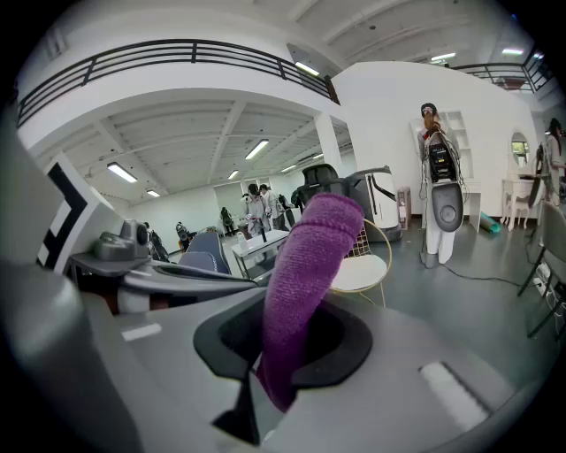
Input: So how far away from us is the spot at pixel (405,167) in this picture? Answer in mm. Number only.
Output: 1911
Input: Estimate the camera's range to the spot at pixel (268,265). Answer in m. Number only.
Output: 1.684
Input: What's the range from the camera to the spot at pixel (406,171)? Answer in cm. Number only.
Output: 191.8
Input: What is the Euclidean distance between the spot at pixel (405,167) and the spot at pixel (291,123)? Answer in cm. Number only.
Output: 263.8
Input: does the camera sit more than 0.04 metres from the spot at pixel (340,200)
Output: Yes.
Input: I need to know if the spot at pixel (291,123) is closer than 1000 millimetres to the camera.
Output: No.
